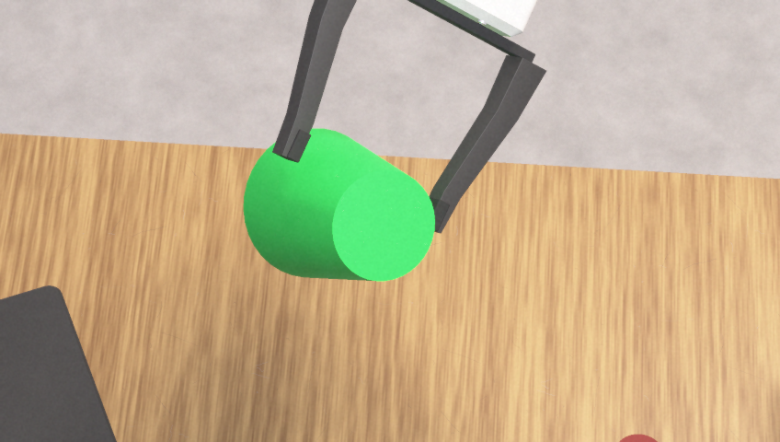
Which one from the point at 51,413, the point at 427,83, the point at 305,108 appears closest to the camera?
the point at 305,108

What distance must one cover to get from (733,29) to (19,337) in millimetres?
1568

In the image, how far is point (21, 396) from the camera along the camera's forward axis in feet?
5.687

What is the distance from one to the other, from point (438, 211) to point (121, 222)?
42.4cm

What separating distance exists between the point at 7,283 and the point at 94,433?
0.142m

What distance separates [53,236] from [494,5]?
49.3 centimetres

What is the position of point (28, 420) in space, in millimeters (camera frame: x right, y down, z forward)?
(-236, 130, 1723)

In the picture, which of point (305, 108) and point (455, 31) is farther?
point (455, 31)

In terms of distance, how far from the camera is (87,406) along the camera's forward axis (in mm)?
1730

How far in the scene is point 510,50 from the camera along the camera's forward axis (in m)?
1.470

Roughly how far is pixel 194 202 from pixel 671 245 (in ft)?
1.088

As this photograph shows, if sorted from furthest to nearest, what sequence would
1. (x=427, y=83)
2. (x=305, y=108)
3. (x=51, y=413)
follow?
(x=427, y=83) → (x=51, y=413) → (x=305, y=108)

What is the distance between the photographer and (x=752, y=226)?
72.17 inches

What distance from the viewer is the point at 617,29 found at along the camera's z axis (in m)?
3.150

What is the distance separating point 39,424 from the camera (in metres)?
1.721

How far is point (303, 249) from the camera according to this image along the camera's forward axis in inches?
56.27

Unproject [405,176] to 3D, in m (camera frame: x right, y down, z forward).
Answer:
(0.008, -0.024, 1.405)

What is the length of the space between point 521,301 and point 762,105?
135.0 centimetres

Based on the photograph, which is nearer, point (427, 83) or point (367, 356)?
point (367, 356)

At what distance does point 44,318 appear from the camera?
1768 millimetres

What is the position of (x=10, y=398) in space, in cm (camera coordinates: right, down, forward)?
(-24.8, 11.6, 173.2)

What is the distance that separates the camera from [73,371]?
1.745m

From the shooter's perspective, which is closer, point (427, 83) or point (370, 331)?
point (370, 331)
